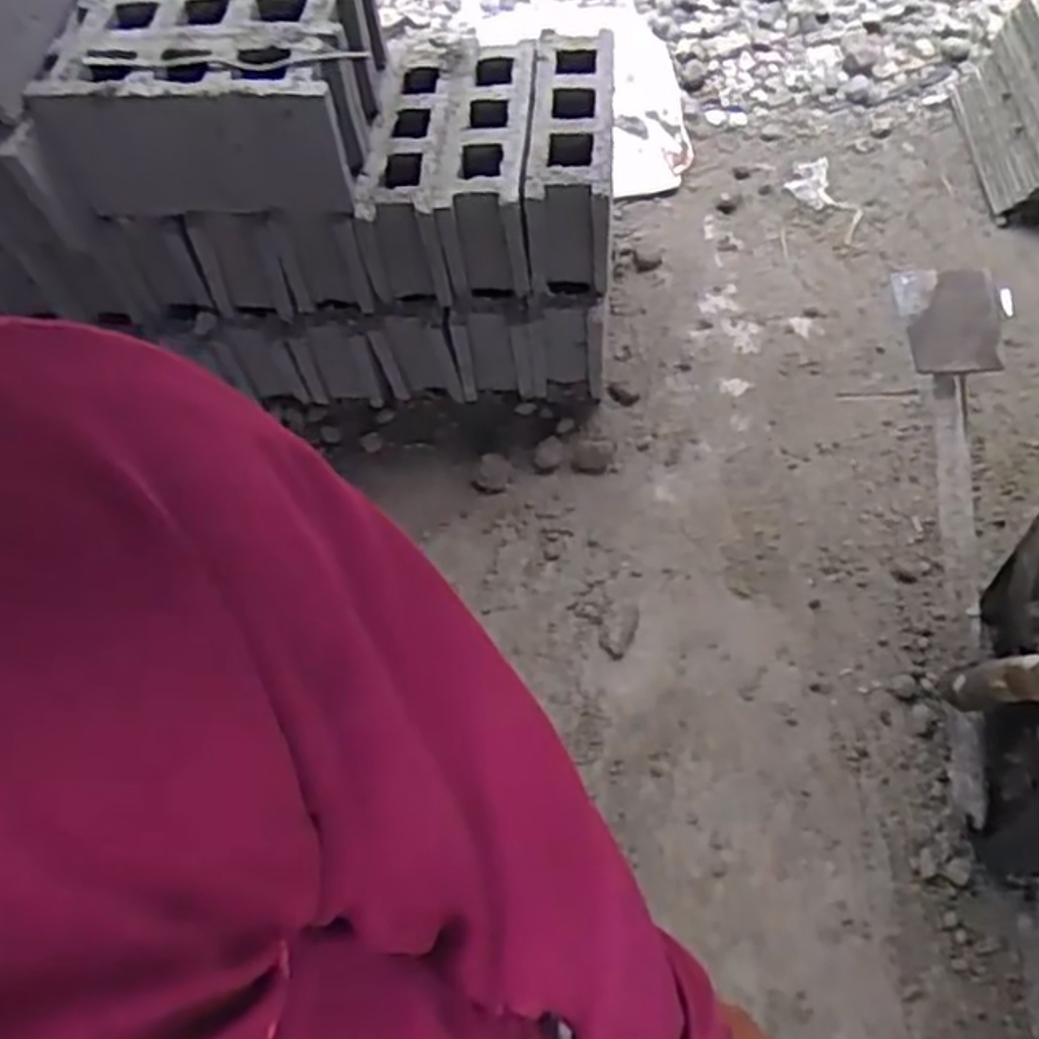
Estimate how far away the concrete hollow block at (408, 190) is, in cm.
160.0
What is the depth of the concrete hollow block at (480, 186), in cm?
159.8
